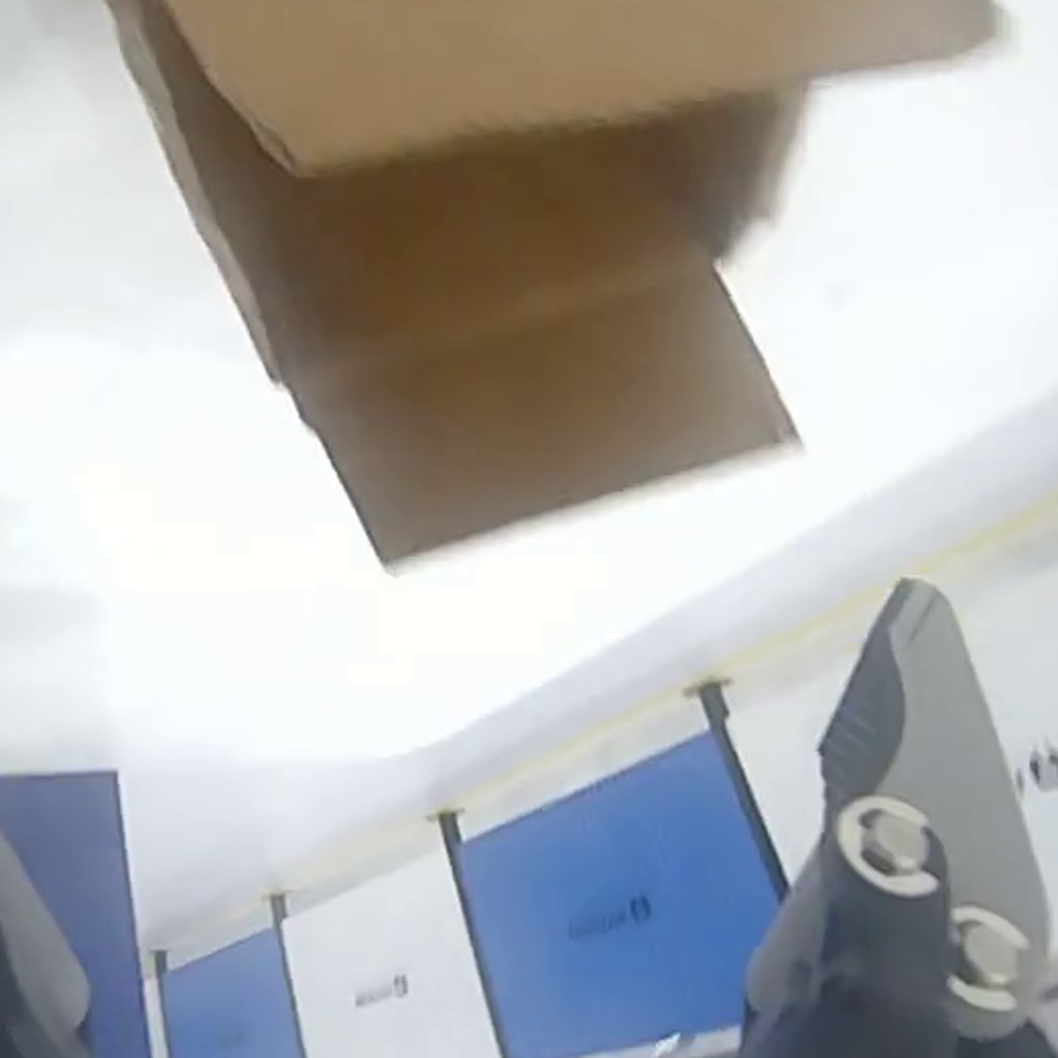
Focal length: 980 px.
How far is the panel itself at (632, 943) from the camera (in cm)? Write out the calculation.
True size ≈ 92.5 cm
Edges: (590, 786), (658, 1039)
Size in pixels = √((658 - 590)² + (1039 - 786)²) = 262 px
Distance = focal length · true size / size in pixels = 980 · 92.5 / 262 = 346.0 cm
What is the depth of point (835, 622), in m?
3.243
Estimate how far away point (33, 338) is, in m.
0.253
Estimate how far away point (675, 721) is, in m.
3.644
